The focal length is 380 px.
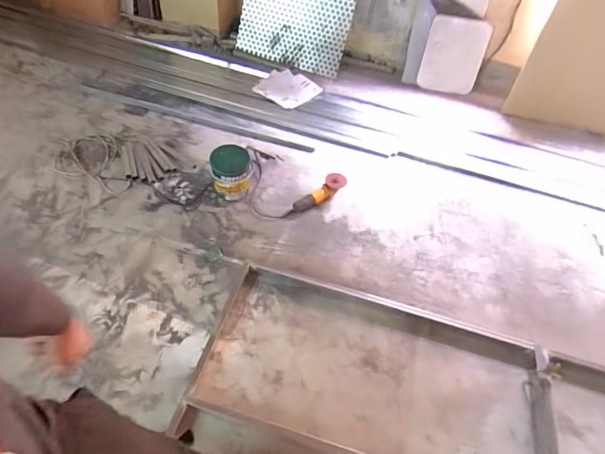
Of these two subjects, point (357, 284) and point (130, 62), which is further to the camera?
point (130, 62)

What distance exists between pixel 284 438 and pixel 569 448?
0.89 metres

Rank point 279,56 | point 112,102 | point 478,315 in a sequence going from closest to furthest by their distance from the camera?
point 478,315 → point 112,102 → point 279,56

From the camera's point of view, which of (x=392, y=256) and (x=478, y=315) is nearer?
(x=478, y=315)

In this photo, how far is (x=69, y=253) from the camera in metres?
1.48

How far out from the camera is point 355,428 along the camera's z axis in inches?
48.22

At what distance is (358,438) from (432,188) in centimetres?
111.1

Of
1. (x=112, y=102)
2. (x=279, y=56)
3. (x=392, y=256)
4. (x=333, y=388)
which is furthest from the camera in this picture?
(x=279, y=56)

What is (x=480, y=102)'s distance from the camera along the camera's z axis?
84.14 inches

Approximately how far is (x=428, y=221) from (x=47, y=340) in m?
1.48

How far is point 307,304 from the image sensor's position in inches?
57.10

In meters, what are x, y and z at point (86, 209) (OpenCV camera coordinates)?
(-0.896, -0.071, 1.586)

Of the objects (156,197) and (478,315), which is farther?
(156,197)

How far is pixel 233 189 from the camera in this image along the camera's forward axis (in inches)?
64.12

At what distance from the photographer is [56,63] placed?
2047 millimetres

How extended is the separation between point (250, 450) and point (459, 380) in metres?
0.74

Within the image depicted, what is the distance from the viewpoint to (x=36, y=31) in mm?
2265

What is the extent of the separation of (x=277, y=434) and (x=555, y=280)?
122.8 centimetres

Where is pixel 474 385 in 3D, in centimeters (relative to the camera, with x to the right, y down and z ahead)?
(59.4, 54.6, 131.9)

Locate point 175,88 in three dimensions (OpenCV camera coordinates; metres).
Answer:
(-0.684, -0.744, 2.054)

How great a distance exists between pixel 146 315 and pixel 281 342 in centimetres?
49.8

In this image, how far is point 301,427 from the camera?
1.23m

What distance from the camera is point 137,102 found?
1958 millimetres
